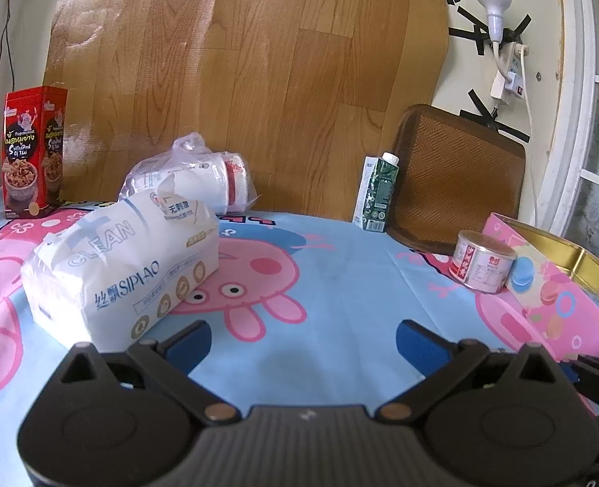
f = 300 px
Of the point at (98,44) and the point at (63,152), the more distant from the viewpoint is the point at (63,152).
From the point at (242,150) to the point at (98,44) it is 363 millimeters.
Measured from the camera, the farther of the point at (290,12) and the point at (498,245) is the point at (290,12).
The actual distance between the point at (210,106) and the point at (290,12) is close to 211 millimeters.
